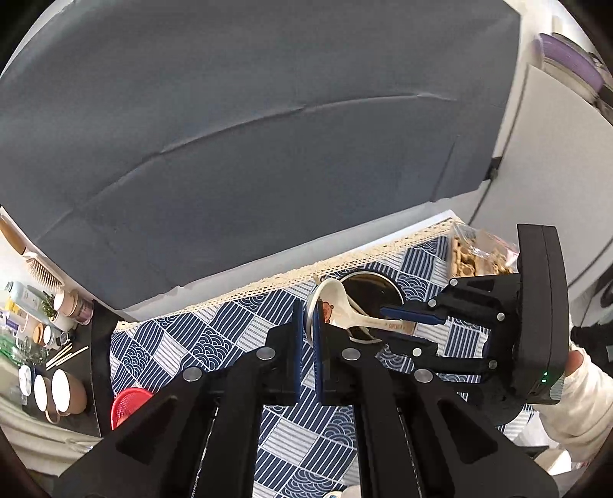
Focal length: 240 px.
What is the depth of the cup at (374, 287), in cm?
32.0
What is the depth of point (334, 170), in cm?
40.3
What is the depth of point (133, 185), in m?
0.28
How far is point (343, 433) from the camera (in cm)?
30.8
